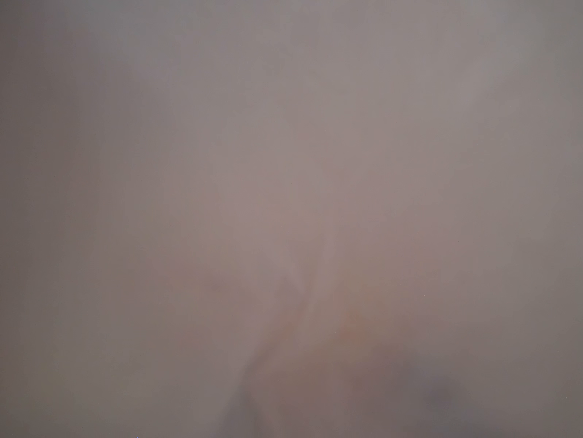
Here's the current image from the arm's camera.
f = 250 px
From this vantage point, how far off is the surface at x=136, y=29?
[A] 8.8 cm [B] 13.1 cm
B
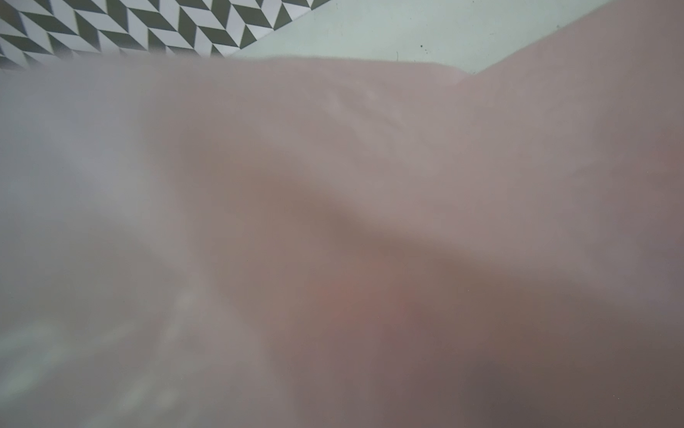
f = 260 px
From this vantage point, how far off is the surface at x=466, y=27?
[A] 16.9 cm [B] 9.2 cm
A
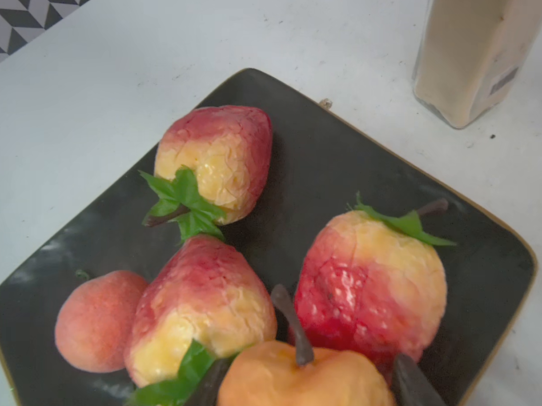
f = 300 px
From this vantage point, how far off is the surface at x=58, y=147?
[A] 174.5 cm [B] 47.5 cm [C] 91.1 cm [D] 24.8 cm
D
